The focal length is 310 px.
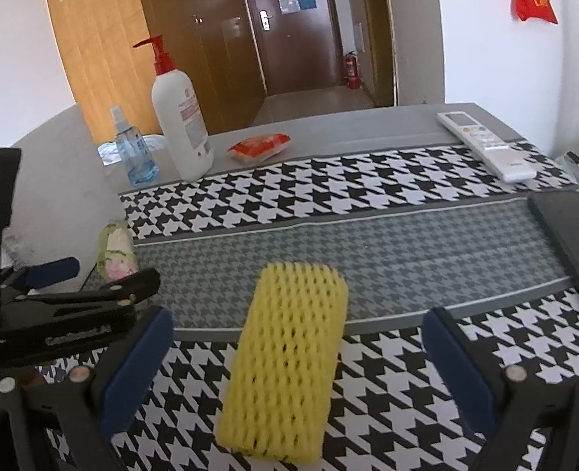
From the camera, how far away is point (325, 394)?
0.13 m

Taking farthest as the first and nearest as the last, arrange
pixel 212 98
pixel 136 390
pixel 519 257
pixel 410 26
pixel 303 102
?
pixel 303 102
pixel 212 98
pixel 410 26
pixel 519 257
pixel 136 390

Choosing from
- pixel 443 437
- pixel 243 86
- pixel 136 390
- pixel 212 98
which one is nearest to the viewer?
pixel 136 390

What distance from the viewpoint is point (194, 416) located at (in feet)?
0.50

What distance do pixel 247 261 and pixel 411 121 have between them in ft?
1.08

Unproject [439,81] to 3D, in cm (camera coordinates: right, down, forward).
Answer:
(65.8, -66.9, 108.6)

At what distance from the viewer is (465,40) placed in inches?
35.49

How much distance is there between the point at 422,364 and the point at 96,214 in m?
0.33

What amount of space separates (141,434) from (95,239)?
0.21 meters

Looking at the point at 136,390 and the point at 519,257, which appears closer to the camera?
the point at 136,390

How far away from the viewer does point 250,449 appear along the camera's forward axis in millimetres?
107

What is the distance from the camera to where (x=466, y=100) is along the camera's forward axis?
1074mm

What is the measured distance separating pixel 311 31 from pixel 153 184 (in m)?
3.54

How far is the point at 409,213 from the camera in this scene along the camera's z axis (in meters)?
0.25

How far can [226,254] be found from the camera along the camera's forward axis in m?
0.26

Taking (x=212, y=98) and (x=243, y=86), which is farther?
(x=243, y=86)

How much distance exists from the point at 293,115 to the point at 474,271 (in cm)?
288.0

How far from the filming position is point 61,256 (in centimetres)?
23.1

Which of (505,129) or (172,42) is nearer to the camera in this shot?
(505,129)

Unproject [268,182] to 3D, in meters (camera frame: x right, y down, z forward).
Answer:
(-0.023, -0.059, 0.341)

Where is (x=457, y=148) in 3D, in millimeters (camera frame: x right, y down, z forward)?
(209, -106, 327)

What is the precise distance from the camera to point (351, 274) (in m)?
0.21

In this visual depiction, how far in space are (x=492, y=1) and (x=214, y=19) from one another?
1935 millimetres
